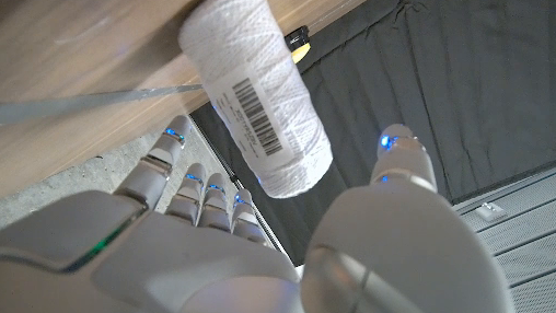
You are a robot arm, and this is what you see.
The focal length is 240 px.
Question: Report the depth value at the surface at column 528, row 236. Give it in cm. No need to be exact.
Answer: 157 cm.

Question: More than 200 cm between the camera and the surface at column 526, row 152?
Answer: No.

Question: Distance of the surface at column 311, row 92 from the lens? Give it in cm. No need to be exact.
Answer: 89 cm.

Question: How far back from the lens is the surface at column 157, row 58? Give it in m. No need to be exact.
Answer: 0.15 m.

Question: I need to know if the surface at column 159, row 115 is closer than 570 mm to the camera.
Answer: Yes.

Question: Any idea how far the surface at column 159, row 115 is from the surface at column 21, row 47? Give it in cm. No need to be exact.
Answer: 34 cm.

